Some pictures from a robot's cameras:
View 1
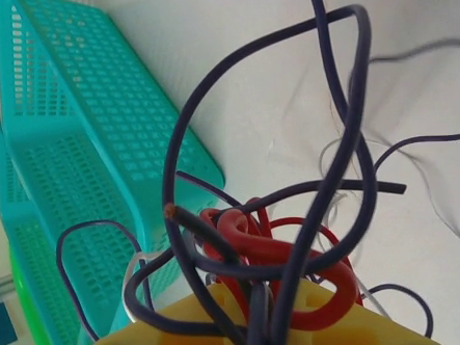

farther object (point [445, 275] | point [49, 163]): point [49, 163]
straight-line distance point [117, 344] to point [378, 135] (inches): 8.2
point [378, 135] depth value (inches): 9.4
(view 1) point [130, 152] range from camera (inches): 12.8
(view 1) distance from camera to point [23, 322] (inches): 37.4
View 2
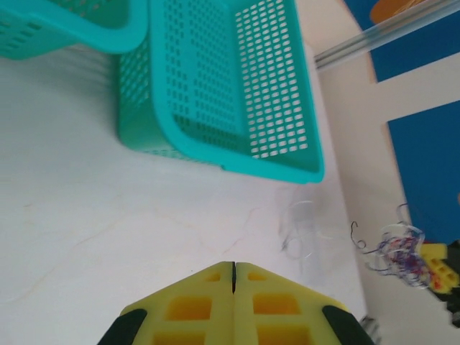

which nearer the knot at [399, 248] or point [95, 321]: point [95, 321]
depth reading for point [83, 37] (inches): 5.6
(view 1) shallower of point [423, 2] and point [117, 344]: point [117, 344]
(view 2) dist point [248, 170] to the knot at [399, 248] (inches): 12.3
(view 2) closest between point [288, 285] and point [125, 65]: point [288, 285]
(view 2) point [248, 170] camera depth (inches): 9.1
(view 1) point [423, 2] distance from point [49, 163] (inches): 20.3
